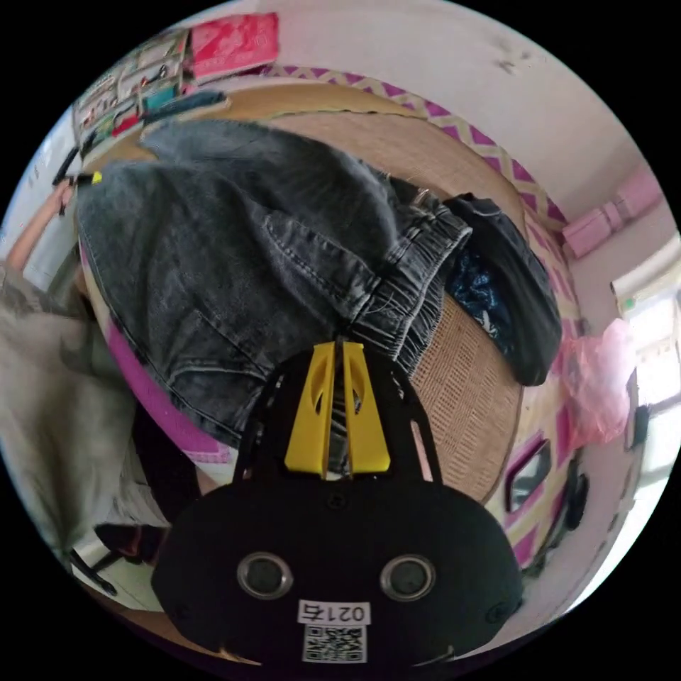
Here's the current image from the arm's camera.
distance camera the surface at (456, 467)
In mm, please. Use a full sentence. The z-distance from the camera to the surface at (456, 467) is 357mm.
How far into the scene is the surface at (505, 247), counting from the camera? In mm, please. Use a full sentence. The camera is separated from the surface at (505, 247) by 402mm.
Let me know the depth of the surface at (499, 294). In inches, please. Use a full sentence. The z-distance from the camera to the surface at (499, 294) is 16.2in.
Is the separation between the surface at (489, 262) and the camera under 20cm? no
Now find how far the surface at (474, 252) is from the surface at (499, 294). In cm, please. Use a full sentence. Between the surface at (499, 294) and the surface at (474, 252), the distance is 12.5cm.
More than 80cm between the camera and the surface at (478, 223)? no
